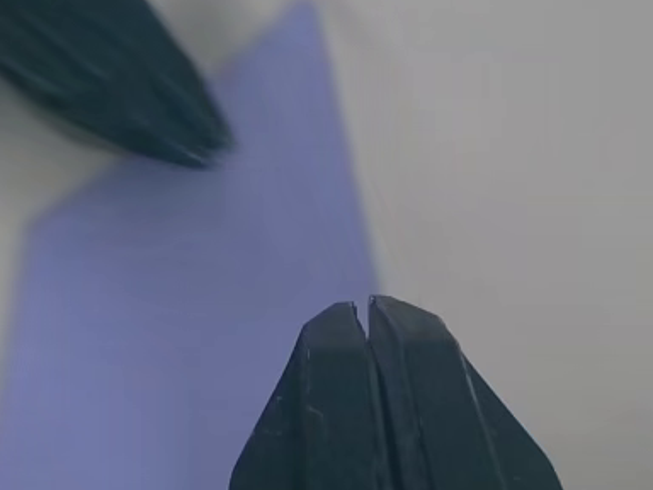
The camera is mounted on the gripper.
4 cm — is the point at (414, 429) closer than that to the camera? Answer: No.
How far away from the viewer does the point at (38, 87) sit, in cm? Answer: 14.1 cm or so.
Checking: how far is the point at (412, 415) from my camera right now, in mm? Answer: About 67 mm from the camera.
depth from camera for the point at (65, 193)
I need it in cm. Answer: Looks like 16.0 cm.
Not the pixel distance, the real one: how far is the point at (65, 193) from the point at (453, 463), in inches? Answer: My estimate is 5.0 in.
